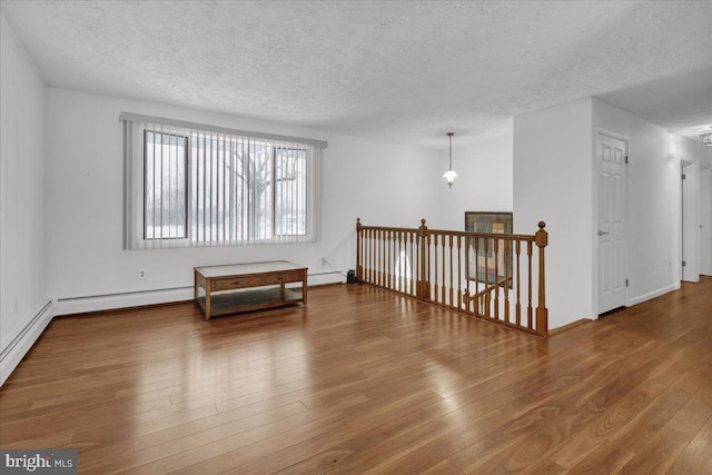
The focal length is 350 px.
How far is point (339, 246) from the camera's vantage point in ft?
19.1

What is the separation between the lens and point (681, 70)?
320 centimetres

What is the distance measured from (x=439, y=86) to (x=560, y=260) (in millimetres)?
2540

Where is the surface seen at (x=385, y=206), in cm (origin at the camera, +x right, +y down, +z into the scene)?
(55, -58, 641)

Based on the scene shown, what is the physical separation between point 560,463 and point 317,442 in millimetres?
1113

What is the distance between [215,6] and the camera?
2.29 m

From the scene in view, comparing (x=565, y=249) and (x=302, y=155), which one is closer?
(x=565, y=249)

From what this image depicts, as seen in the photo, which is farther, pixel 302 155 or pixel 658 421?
pixel 302 155

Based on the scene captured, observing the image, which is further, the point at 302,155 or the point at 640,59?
the point at 302,155

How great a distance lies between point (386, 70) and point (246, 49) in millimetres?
1266

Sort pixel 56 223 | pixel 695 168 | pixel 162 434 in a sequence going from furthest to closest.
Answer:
pixel 695 168, pixel 56 223, pixel 162 434

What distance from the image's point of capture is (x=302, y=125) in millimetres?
5219

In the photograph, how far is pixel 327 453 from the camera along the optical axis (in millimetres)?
1615

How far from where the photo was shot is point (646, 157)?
4.78m

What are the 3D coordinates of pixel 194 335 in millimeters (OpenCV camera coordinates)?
(-1534, 928, 3275)

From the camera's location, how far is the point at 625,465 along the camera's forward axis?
1.54 meters

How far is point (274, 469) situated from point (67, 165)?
4.06 metres

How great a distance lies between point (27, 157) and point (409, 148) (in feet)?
18.0

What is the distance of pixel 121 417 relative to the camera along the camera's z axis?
191cm

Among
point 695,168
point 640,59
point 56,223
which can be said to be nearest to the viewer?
point 640,59

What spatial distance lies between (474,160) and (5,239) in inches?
249

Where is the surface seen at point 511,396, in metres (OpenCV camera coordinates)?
(0.95, 0.98, 2.12)

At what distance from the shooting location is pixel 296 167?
5281 millimetres
